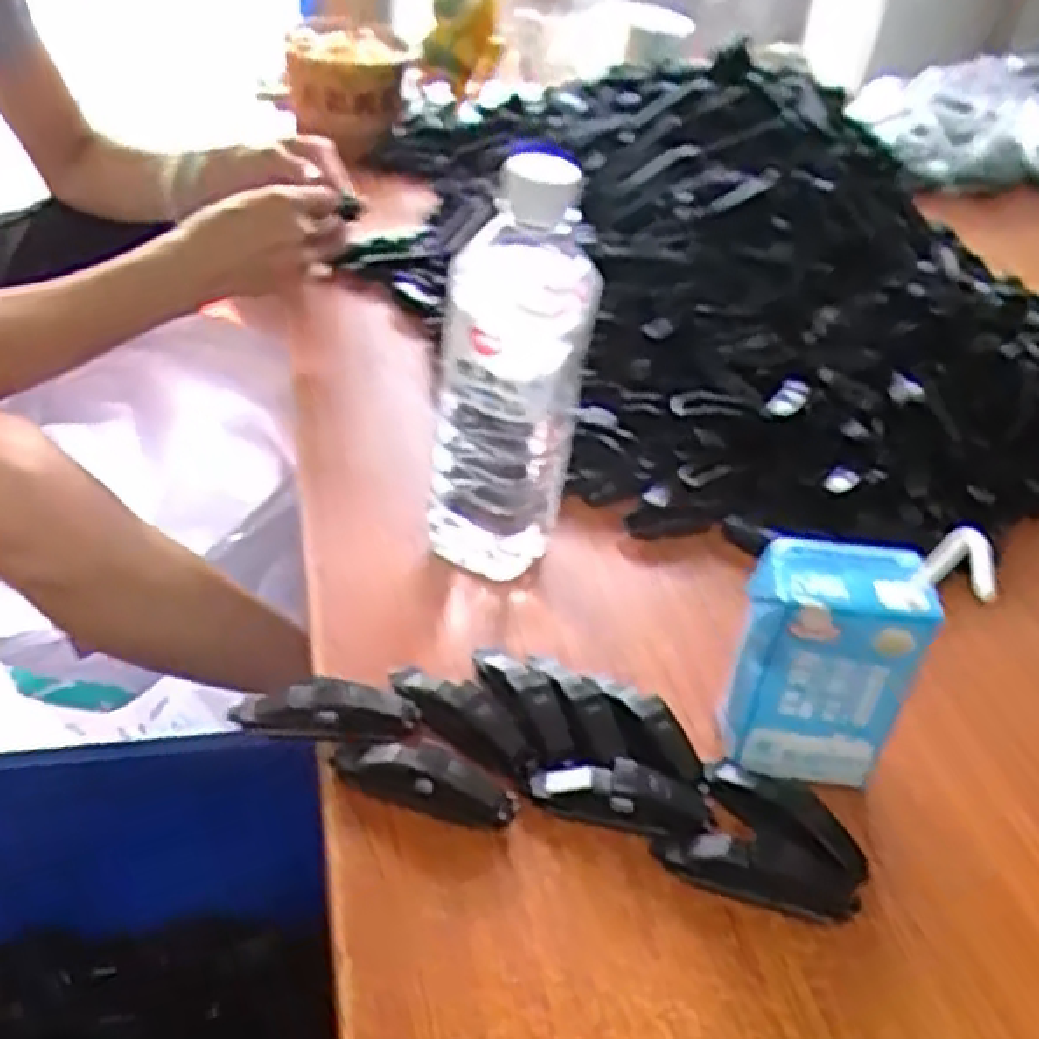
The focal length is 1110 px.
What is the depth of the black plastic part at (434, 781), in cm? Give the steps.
Edges: (335, 749), (515, 808)
True span ≈ 7.9 cm
Span in the image = sqrt((515 - 335)^2 + (808 - 749)^2) = 189 px
Distance = focal length * true span / span in the image = 1110 * 7.9 / 189 = 46.4 cm
